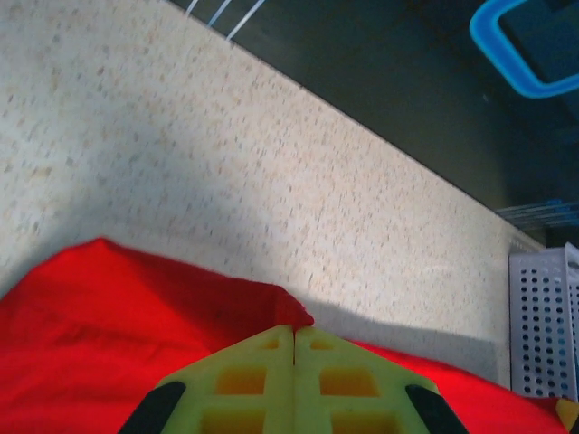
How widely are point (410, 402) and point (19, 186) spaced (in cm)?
22.5

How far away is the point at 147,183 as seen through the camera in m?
0.24

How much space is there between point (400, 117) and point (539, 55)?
0.419ft

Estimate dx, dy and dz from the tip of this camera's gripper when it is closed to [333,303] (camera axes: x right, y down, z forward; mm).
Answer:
(40, 47, 238)

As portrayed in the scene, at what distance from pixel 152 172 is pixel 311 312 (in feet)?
0.58

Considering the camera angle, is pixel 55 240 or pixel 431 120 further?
pixel 431 120

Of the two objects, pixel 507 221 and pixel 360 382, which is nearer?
pixel 360 382

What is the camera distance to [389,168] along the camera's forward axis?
1.354ft

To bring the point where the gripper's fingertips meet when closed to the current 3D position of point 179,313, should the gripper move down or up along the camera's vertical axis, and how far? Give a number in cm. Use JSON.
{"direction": "down", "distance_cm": 2.8}

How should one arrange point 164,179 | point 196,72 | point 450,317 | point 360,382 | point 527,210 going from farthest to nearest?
point 527,210 > point 450,317 > point 196,72 > point 164,179 > point 360,382

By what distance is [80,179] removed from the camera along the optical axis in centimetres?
21.5

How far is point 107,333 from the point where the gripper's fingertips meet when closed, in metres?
0.16

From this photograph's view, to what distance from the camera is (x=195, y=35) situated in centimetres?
27.8

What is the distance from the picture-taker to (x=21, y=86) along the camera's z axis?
20.2 cm

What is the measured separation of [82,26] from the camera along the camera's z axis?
22.7cm

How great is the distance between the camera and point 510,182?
469mm

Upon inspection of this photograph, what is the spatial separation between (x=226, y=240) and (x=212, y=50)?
156mm

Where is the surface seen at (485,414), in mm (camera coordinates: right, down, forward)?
(220, 222, 390)

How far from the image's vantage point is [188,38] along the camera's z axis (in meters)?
0.27

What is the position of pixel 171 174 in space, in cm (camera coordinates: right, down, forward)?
(-8.4, -3.0, 25.1)

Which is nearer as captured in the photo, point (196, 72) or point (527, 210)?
point (196, 72)

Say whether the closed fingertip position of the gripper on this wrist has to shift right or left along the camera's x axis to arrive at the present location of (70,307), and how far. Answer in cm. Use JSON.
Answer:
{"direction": "left", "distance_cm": 12.4}

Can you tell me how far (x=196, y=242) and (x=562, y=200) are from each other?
52.2 centimetres

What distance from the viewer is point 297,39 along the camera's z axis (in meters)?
0.29

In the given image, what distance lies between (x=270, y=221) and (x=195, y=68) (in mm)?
135

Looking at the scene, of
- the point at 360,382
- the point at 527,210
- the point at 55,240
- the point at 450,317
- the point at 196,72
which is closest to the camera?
the point at 360,382

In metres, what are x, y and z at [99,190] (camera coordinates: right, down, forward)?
(-0.120, -0.017, 0.221)
